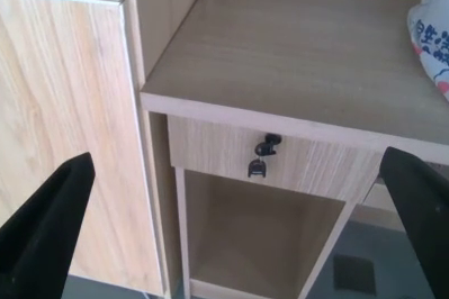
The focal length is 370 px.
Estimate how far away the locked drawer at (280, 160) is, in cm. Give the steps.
Real size ~ 28.6 cm
Edge pixels: (169, 139), (374, 178)
Size in the image = sqrt((374 - 169)**2 + (178 - 139)**2) = 209 px
Distance from the camera = focal length * real size / size in the image = 370 * 28.6 / 209 = 50.6 cm
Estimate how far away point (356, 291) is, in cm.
106.1
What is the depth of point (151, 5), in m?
0.446
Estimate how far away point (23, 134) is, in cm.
58.2
